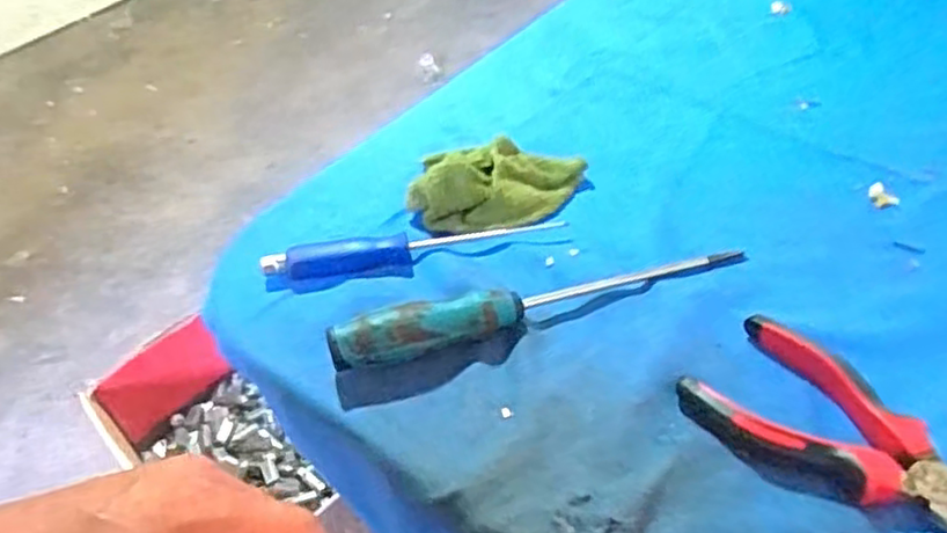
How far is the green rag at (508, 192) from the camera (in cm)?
51.9
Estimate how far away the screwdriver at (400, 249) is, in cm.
49.1
